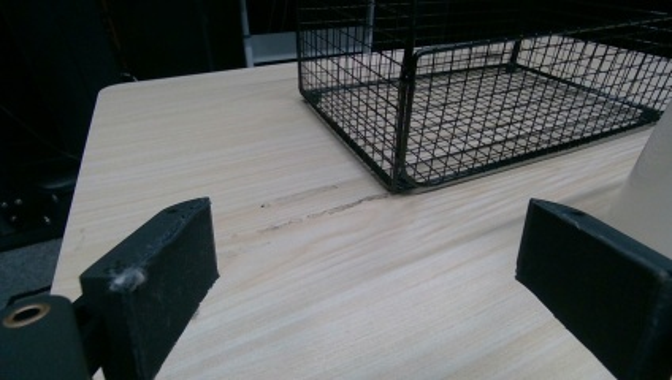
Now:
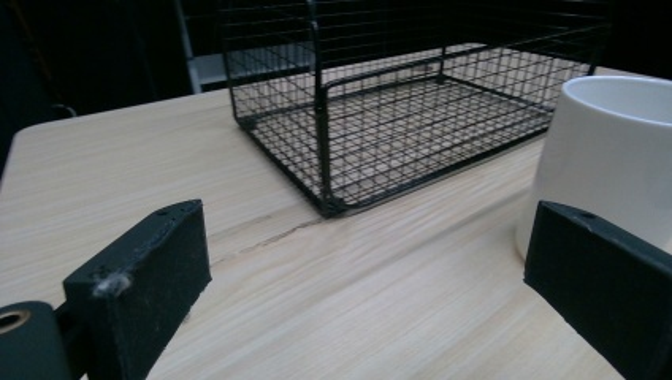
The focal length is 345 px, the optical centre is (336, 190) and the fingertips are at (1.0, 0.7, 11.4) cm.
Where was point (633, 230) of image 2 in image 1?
out of view
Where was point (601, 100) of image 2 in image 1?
out of view
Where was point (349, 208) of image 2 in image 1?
[418, 186]
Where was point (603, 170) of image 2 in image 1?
out of view
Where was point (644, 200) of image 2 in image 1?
out of view
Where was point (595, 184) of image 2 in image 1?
out of view
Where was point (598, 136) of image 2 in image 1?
out of view
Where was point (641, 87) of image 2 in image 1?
out of view
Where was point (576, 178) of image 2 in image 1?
out of view
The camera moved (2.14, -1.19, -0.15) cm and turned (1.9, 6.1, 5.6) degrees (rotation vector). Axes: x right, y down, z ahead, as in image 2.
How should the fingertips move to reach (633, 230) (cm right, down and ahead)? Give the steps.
Same point in image 1: out of view, so can't triangulate
Estimated depth ≈ 15.6 cm
Right of the camera ≈ 13.6 cm
Down from the camera ≈ 1.8 cm
Offset = (right, down, depth) - fingertips = (13.6, 1.8, 15.6) - (1.0, 0.7, 11.4) = (12.6, 1.1, 4.2) cm
Would closing now pinch that exact spot? no
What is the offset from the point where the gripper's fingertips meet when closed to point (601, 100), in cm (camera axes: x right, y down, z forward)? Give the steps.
Same point in image 1: out of view, so can't triangulate
Estimated depth ≈ 19.1 cm
Right of the camera ≈ 14.9 cm
Down from the camera ≈ -5.0 cm
Offset = (right, down, depth) - fingertips = (14.9, -5.0, 19.1) - (1.0, 0.7, 11.4) = (13.9, -5.7, 7.7) cm
Would closing now pinch that exact spot? no
